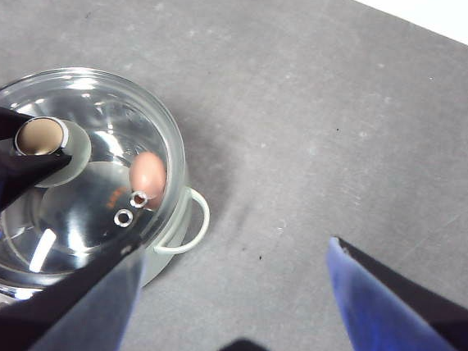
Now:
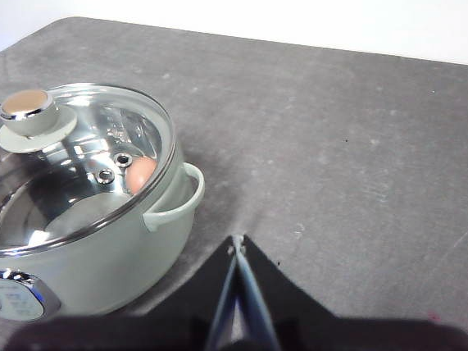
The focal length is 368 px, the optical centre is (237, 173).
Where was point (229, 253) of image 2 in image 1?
on the gripper
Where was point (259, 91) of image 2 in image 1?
[260, 48]
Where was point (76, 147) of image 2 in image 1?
hidden
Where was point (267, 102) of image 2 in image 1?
[267, 65]
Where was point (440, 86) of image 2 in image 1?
[439, 72]
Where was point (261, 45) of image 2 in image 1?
out of view
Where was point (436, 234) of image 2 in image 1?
[394, 242]
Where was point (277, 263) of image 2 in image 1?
[259, 257]
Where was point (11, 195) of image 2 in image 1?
hidden
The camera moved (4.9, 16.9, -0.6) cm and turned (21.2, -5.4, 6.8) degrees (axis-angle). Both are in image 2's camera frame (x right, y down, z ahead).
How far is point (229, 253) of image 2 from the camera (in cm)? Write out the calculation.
Match in image 1: it moves with the camera, so can't triangulate
Depth by eye ≈ 11.1 cm
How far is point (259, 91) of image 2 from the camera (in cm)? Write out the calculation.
Match in image 1: (260, 48)
Lens distortion: small
Corrected for the turn = (260, 48) rotated by (-21.2, 5.4, -6.8) degrees = (287, 184)
Disparity in y = 184 − 91 = 93 px
Pixels from centre = 184 − 173 = 11 px
Depth = (focal length × move down − pixels from centre × move ahead) / disparity = (368 × 16.9 − 11 × (-0.6)) / 93 = (6219.2 − (-6.6)) / 93 = 6225.8 / 93 = 66.9 cm
